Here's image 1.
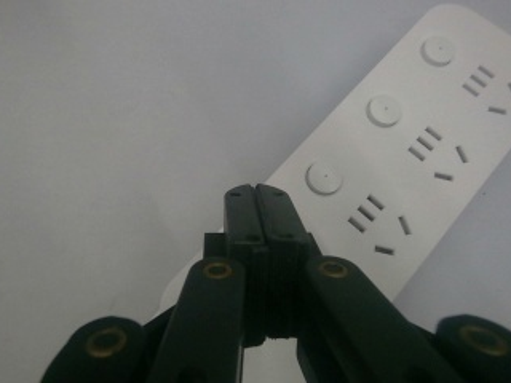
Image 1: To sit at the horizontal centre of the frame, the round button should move left.
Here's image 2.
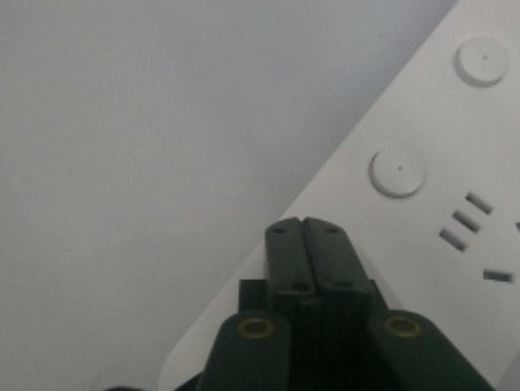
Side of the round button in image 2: right.
